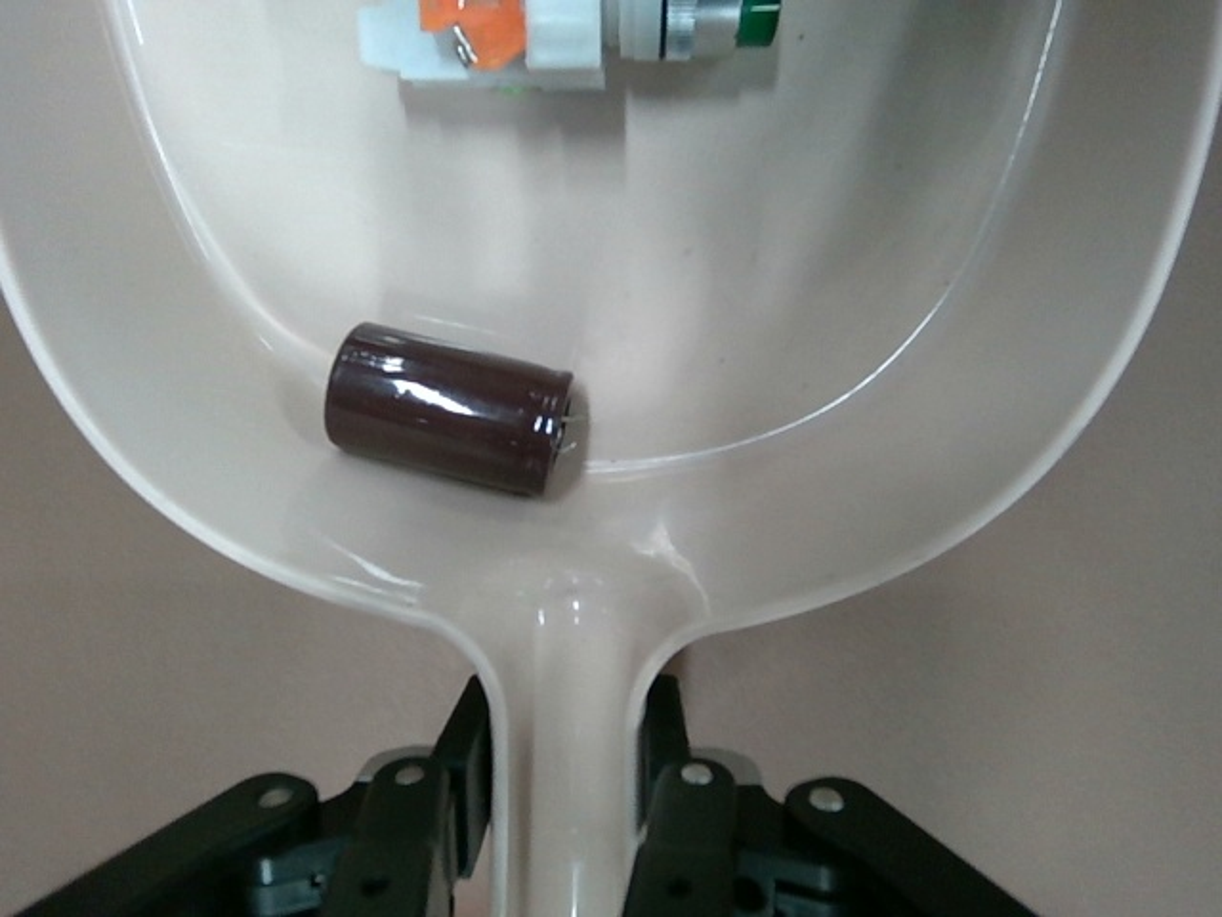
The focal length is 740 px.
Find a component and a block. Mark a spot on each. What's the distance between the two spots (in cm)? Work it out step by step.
Component: pixel (554, 29), depth ≈ 15.4 cm
Block: pixel (451, 407), depth ≈ 17.1 cm
Difference in the image plane ≈ 8.2 cm
Depth difference = 17.1 - 15.4 = 1.7 cm
Total distance = sqrt(difference in the image plane^2 + depth difference^2) = sqrt(8.2^2 + 1.7^2) = 8.4 cm
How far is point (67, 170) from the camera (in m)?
0.149
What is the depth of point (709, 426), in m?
0.186
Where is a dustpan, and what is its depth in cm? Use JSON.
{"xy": [802, 287], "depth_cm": 18.0}
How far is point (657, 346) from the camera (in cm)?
18.5
